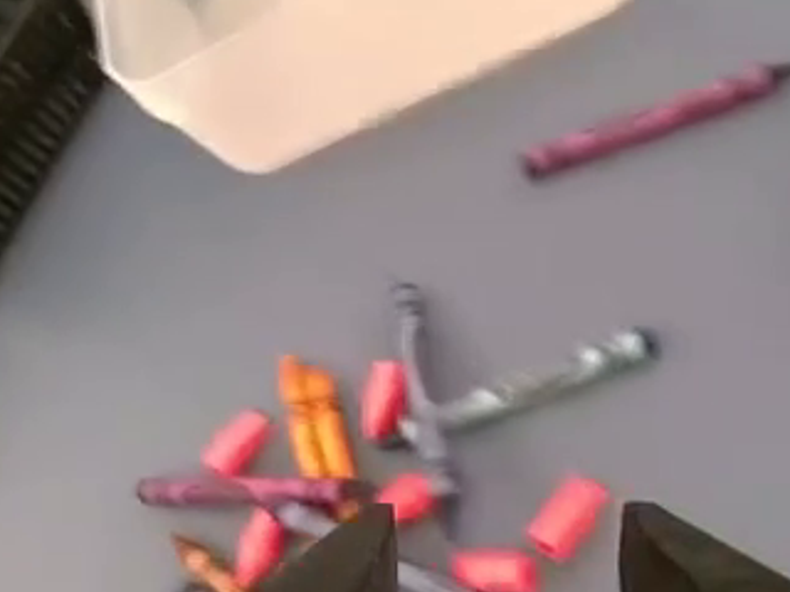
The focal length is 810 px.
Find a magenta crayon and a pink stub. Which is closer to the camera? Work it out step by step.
Magenta crayon: at (751, 85), depth ≈ 25.6 cm
Pink stub: at (566, 516), depth ≈ 22.8 cm
Comparison: 22.8 < 25.6
Closer: pink stub
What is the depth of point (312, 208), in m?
0.299
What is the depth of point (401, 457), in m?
0.258
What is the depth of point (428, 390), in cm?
25.2
